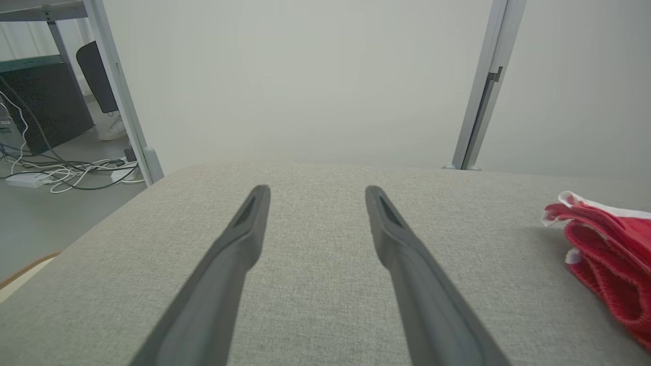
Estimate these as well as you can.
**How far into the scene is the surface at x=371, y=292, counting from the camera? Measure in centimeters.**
about 21.3cm

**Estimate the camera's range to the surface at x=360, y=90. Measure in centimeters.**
about 66.8cm

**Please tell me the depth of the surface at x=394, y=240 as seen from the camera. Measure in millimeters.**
about 77mm

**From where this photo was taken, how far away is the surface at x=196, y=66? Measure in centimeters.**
about 70.8cm

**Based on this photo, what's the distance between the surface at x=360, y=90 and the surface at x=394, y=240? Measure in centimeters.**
about 64.5cm

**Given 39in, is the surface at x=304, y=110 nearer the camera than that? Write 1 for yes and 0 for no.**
1

